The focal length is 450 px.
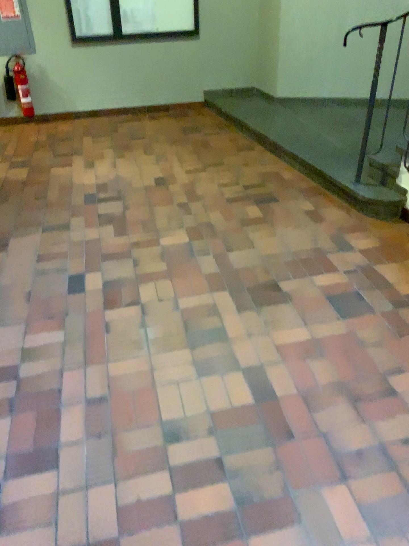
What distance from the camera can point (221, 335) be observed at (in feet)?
7.45

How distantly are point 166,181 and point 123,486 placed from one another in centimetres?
272

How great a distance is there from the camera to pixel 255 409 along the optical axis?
1.88 meters

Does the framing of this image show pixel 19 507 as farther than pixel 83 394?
No

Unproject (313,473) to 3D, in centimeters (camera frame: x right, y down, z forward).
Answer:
(40, 74, 164)

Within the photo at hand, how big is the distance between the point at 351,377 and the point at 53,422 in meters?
1.28

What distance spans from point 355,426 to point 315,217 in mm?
1778

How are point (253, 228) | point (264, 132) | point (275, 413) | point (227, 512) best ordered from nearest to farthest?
point (227, 512) → point (275, 413) → point (253, 228) → point (264, 132)

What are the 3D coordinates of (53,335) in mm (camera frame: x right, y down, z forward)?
(-761, 343, 2293)

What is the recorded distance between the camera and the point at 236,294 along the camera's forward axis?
2.54 meters

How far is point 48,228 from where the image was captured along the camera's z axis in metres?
3.24

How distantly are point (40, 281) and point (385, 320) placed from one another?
1946 mm

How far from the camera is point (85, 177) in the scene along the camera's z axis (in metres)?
4.00

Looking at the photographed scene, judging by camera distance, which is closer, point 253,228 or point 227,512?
point 227,512

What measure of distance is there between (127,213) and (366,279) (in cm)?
176

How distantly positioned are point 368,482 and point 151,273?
63.8 inches

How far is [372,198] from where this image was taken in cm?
334

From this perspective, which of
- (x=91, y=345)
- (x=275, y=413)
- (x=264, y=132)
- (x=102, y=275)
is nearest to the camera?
(x=275, y=413)

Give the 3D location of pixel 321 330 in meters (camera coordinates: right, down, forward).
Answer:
(0.59, 0.32, 2.27)

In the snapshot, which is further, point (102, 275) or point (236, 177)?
point (236, 177)

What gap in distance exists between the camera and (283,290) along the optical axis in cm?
256

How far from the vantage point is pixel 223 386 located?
78.4 inches

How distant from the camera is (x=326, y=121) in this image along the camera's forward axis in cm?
455
